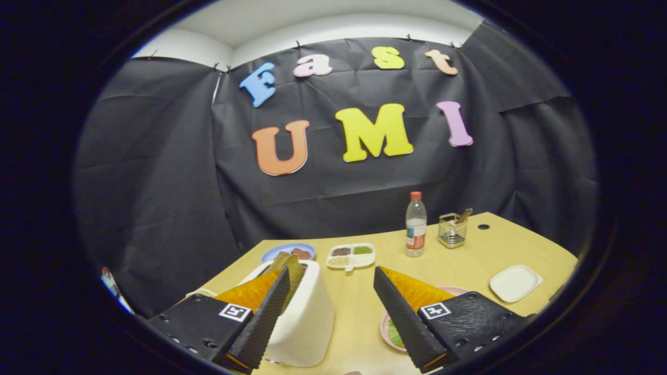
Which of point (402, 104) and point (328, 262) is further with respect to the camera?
point (402, 104)

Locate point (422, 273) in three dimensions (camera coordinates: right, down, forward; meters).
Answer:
(0.239, 0.264, 0.377)

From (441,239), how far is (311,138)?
0.782 metres

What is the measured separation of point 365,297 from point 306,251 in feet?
1.104

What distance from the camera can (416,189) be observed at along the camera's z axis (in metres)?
0.832

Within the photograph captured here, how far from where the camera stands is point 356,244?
24.95 inches

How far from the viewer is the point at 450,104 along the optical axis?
0.751m

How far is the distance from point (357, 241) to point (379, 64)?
1129 millimetres

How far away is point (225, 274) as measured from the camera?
1.514 feet

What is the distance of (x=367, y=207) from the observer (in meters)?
0.862

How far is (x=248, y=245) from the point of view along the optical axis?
889 millimetres

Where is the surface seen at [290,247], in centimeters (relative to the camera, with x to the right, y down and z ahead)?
(-17.6, 27.8, 66.7)

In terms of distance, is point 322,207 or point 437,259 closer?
point 437,259

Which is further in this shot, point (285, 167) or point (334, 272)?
point (285, 167)

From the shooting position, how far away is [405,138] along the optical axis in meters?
0.825

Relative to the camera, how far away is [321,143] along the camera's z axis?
0.866 metres

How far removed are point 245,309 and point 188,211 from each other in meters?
0.853
